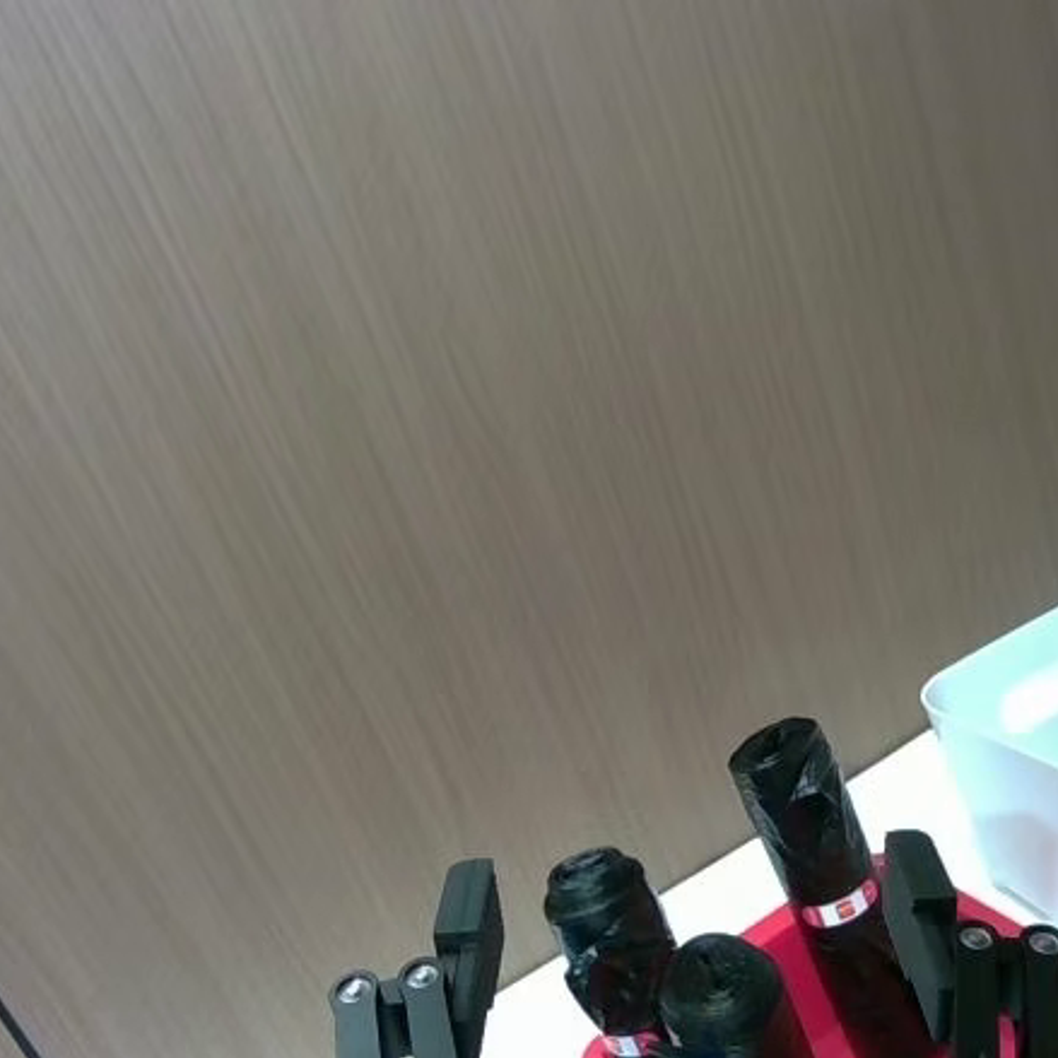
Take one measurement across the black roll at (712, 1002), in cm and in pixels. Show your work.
Actual size: about 3.8 cm
Edge pixels: (661, 1004), (789, 1001)
Size in the image = sqrt((789 - 661)^2 + (1004 - 1001)^2) = 128 px
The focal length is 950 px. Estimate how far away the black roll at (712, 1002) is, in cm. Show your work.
Depth = focal length * actual size / size in the image = 950 * 3.8 / 128 = 28.2 cm
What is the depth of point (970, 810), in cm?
48.3
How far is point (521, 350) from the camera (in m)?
0.53
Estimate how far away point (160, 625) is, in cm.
46.5
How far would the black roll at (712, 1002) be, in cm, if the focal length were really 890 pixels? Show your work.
Depth = focal length * actual size / size in the image = 890 * 3.8 / 128 = 26.4 cm
